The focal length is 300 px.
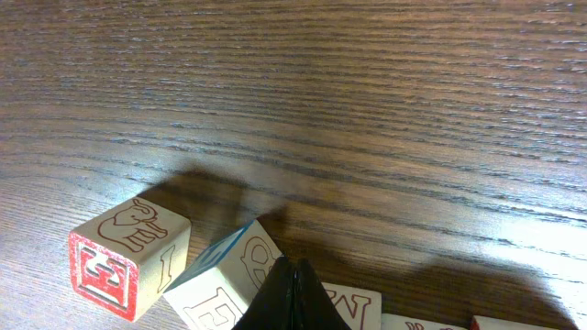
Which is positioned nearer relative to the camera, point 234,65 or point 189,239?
point 234,65

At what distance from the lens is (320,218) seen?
10.7 centimetres

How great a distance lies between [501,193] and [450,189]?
0.045 ft

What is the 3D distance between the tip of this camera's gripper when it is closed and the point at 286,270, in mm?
14

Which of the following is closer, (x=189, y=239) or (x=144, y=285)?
(x=144, y=285)

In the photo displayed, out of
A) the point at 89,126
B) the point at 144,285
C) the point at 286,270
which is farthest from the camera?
the point at 89,126

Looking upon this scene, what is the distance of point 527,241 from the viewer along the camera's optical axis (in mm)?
89

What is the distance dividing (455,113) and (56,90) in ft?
0.500

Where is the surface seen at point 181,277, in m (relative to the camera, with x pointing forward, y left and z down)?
(0.103, 0.038, 0.040)

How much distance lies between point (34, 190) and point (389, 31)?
178mm

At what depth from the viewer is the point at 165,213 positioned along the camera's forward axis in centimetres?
12.4

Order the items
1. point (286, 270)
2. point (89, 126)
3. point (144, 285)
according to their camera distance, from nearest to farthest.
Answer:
point (286, 270)
point (144, 285)
point (89, 126)

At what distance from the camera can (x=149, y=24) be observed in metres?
0.103

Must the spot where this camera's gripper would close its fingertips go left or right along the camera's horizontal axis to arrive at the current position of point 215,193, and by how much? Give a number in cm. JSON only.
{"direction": "left", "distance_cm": 3.0}

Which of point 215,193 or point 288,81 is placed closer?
point 288,81

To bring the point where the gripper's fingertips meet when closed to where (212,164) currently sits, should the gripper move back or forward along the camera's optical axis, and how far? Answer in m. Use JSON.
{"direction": "forward", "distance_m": 0.019}

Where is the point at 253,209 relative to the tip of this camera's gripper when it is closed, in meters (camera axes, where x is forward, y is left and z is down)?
(0.019, 0.014, -0.017)

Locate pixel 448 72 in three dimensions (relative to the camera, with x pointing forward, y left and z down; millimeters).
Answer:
(82, -44, -25)

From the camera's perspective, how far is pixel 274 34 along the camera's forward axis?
0.302 feet

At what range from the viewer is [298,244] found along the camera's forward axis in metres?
0.113

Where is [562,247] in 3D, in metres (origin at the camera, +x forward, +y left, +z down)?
(0.087, -0.080, 0.025)

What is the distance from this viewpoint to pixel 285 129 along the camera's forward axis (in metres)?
0.100

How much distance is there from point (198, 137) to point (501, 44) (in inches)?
3.86

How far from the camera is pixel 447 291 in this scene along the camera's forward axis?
102 mm

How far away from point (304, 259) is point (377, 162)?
38 millimetres

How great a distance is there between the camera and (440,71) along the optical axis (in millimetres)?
82
